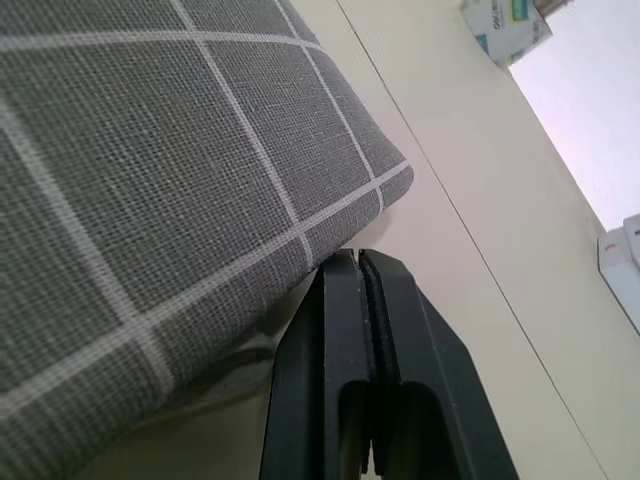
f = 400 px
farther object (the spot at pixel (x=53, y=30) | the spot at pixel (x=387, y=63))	spot at pixel (x=387, y=63)
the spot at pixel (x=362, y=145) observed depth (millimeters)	109
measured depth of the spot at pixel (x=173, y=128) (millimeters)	69
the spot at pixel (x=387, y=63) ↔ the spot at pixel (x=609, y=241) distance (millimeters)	326
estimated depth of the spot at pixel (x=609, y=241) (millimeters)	387
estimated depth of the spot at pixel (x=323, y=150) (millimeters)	94
